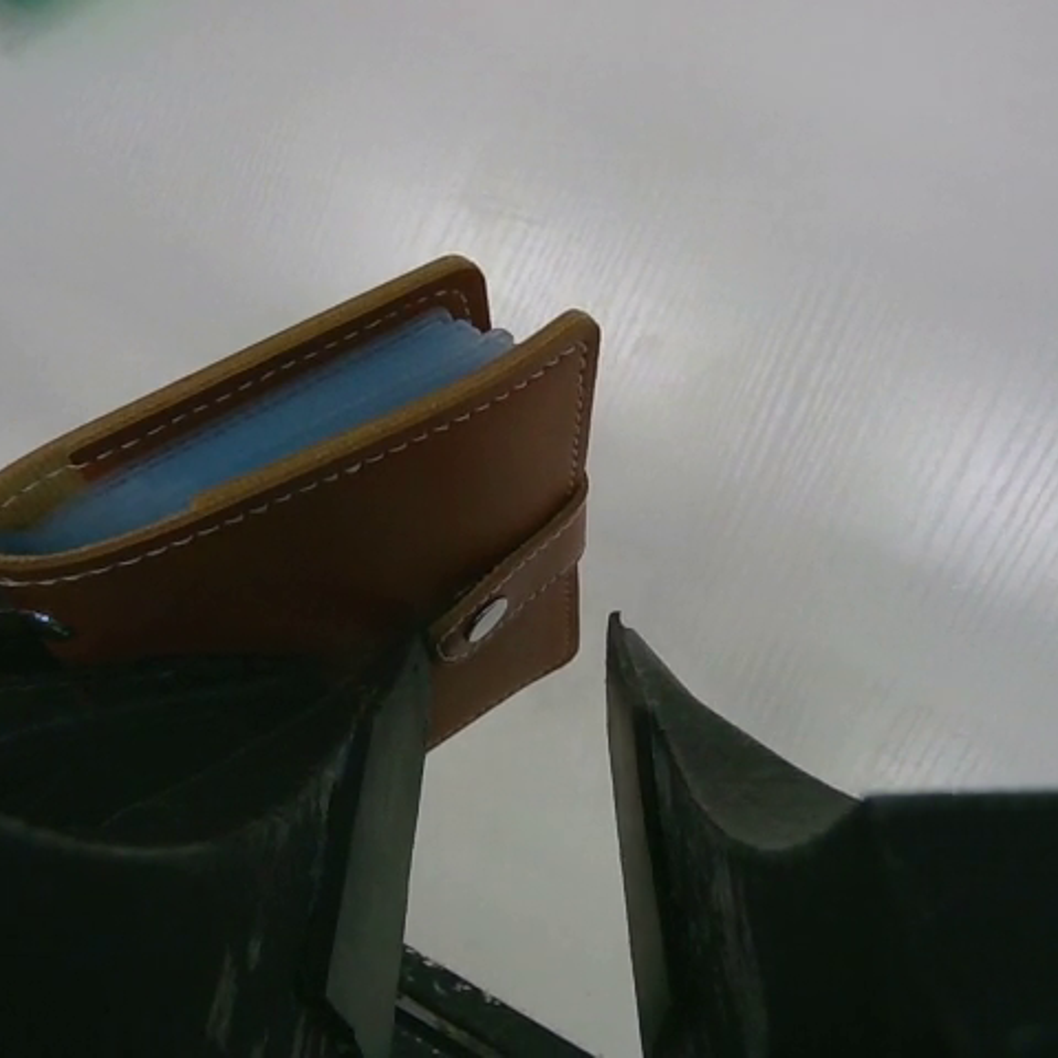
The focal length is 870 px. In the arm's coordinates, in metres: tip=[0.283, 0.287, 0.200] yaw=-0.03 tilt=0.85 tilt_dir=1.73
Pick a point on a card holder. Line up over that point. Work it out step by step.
Card holder: pixel (362, 483)
Where the gripper would land: (548, 627)
Offset right in the picture ~ -0.008 m
Offset up in the picture ~ 0.028 m
Picture right, in the arm's axes = (cos(yaw), sin(yaw)) = (cos(-0.03), sin(-0.03)) = (1.000, -0.030)
Picture up, in the arm's axes = (-sin(yaw), cos(yaw)) = (0.030, 1.000)
Move = offset right * picture right + offset up * picture up = -0.008 * (1.000, -0.030) + 0.028 * (0.030, 1.000) = (-0.007, 0.028) m
Target = tip + move = (0.283, 0.287) + (-0.007, 0.028) = (0.276, 0.315) m
Length of the move = sqrt((-0.007)**2 + 0.028**2) = 0.029 m
Lined up before the move (within 0.02 m)? 0.029 >= 0.02, so no
